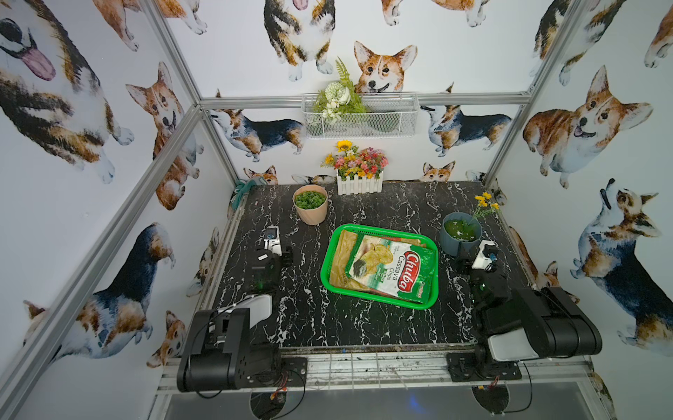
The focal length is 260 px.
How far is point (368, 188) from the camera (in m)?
1.192
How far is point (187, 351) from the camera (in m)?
0.432
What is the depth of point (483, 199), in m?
0.937
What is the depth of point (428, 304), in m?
0.783
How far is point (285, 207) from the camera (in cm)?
116.0
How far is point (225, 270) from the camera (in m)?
0.969
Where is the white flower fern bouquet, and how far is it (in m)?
(338, 99), 0.799 m
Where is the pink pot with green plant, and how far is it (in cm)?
(310, 201), 101.9 cm
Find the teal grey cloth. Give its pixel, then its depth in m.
(247, 196), 1.212 m
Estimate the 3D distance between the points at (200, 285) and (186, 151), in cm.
47.9
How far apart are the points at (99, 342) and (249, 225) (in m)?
0.590
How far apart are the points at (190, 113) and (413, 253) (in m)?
0.893
